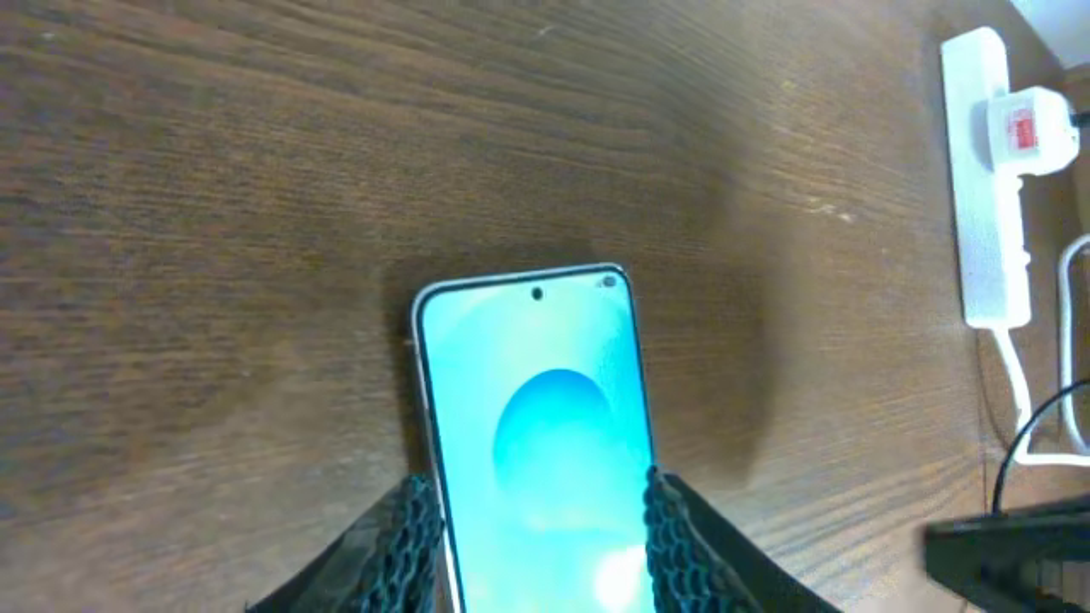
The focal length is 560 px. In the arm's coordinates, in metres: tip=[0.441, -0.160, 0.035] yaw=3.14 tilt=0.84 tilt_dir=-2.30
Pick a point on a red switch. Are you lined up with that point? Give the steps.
Red switch: pixel (1022, 126)
Going straight down, the gripper lands at: (438, 470)
Error right in the image ≈ 0.373 m
Error up in the image ≈ 0.180 m
Image right, in the arm's axes = (cos(yaw), sin(yaw)) = (cos(3.14), sin(3.14)) = (-1.000, 0.002)
Image up, in the arm's axes = (-sin(yaw), cos(yaw)) = (-0.002, -1.000)
Move = error right × image right + error up × image up = 0.373 × (-1.000, 0.002) + 0.180 × (-0.002, -1.000) = (-0.373, -0.179) m
Goal = tip + move = (0.441, -0.160) + (-0.373, -0.179) = (0.068, -0.339) m
Length of the move = √((-0.373)² + (-0.179)²) = 0.414 m
Lined up (within 0.02 m)? 0.414 ≥ 0.02, so no
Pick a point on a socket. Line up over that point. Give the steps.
Socket: pixel (988, 171)
Going straight down, the gripper lands at: (438, 470)
Error right in the image ≈ 0.388 m
Error up in the image ≈ 0.162 m
Image right, in the arm's axes = (cos(yaw), sin(yaw)) = (cos(3.14), sin(3.14)) = (-1.000, 0.002)
Image up, in the arm's axes = (-sin(yaw), cos(yaw)) = (-0.002, -1.000)
Move = error right × image right + error up × image up = 0.388 × (-1.000, 0.002) + 0.162 × (-0.002, -1.000) = (-0.388, -0.161) m
Goal = tip + move = (0.441, -0.160) + (-0.388, -0.161) = (0.053, -0.321) m
Length of the move = √((-0.388)² + (-0.161)²) = 0.420 m
Lined up to begin with (within 0.02 m)? 0.420 ≥ 0.02, so no
